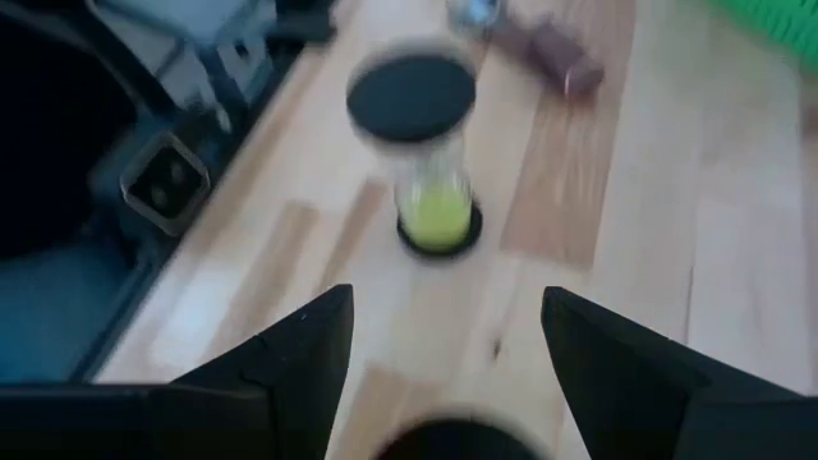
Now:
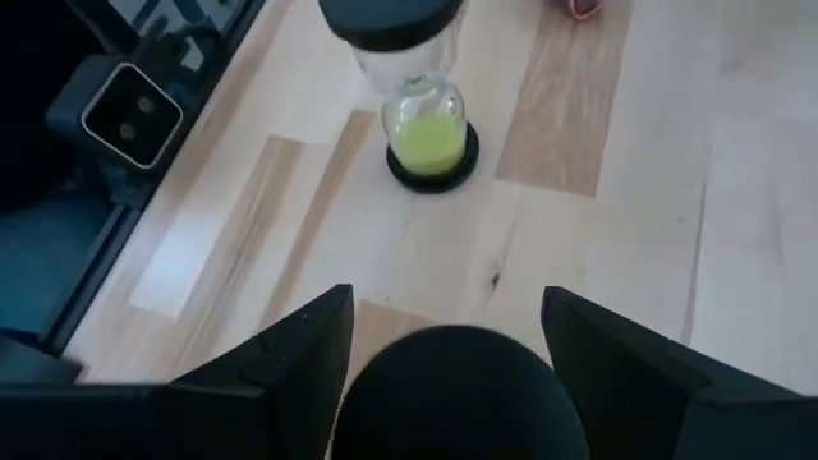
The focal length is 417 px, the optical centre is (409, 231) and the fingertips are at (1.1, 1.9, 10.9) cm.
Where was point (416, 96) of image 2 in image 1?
[426, 179]
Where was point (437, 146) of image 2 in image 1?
[444, 222]
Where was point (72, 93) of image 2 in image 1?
[112, 162]
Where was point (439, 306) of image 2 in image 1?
[442, 370]
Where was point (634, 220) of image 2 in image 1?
[628, 296]
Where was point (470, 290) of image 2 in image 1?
[472, 358]
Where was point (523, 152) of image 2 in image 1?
[524, 228]
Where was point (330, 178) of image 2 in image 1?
[343, 244]
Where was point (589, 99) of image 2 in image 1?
[585, 178]
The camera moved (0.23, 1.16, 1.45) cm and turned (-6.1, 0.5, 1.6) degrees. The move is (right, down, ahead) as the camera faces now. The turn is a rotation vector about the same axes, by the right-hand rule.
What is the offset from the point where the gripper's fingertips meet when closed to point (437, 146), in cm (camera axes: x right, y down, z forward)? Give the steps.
Same point in image 1: (444, 222)
Lens distortion: small
Corrected for the turn = (444, 222) rotated by (6.1, -0.5, -1.6) degrees = (440, 176)
Shift in y = 176 - 146 = 30 px
Pixels from centre = 176 - 231 = -55 px
Depth = (focal length * move down - pixels from centre * move ahead) / shift = (417 * 1.16 - (-55) * 1.45) / 30 = (483.72 - (-79.75)) / 30 = 563.47 / 30 = 18.8 cm
Right of the camera = (x - centre x) * depth / focal length = (437 - 409) * 18.8 / 417 = 1.3 cm
Down from the camera = (y - centre y) * depth / focal length = (146 - 231) * 18.8 / 417 = -3.8 cm
From the fingertips = (right, down, depth) - fingertips = (1.3, -3.8, 18.8) - (1.1, 1.9, 10.9) = (0.2, -5.7, 7.9) cm
Is that point where the fingertips would close? no
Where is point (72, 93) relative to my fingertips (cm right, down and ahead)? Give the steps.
Same point in image 1: (112, 162)
Lens distortion: small
Corrected for the turn = (112, 162) rotated by (6.1, -0.5, -1.6) degrees = (97, 124)
Shift in y = 124 - 93 = 31 px
Pixels from centre = 124 - 231 = -107 px
Depth = (focal length * move down - pixels from centre * move ahead) / shift = (417 * 1.16 - (-107) * 1.45) / 31 = (483.72 - (-155.15)) / 31 = 638.87 / 31 = 20.6 cm
Right of the camera ≈ -16.8 cm
Down from the camera ≈ -6.9 cm
From the fingertips = (right, down, depth) - fingertips = (-16.8, -6.9, 20.6) - (1.1, 1.9, 10.9) = (-17.9, -8.8, 9.7) cm
Is that point where the fingertips would close? no
